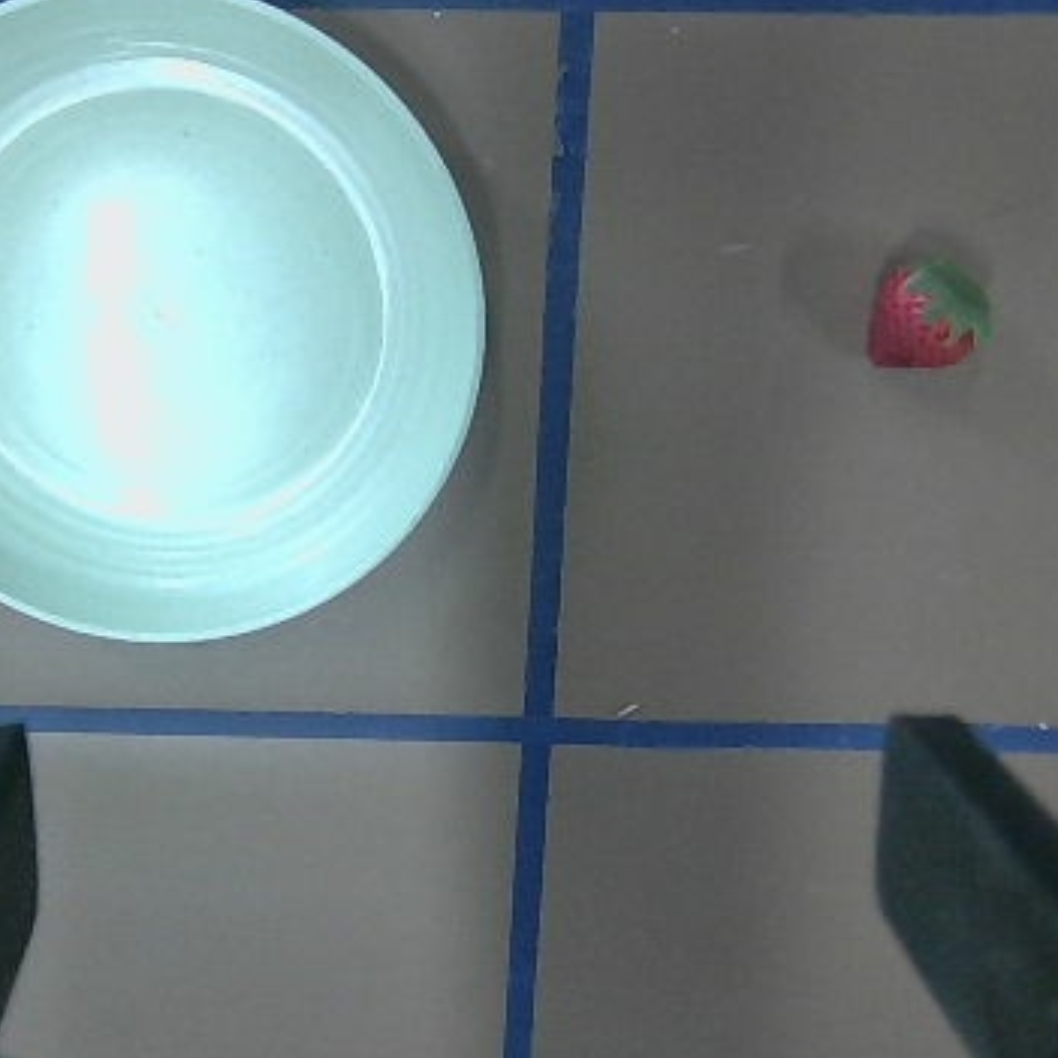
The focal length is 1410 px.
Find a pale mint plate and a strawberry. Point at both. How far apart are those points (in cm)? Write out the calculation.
Pale mint plate: at (152, 281), depth ≈ 42.6 cm
Strawberry: at (935, 311), depth ≈ 39.8 cm
Offset in the image plane ≈ 22.5 cm
Depth offset = 42.6 - 39.8 = 2.8 cm
Total distance = √(offset in the image plane² + depth offset²) = √(22.5² + 2.8²) = 22.7 cm
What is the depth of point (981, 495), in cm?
44.2
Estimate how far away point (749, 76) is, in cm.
40.9
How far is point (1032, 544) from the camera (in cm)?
44.6
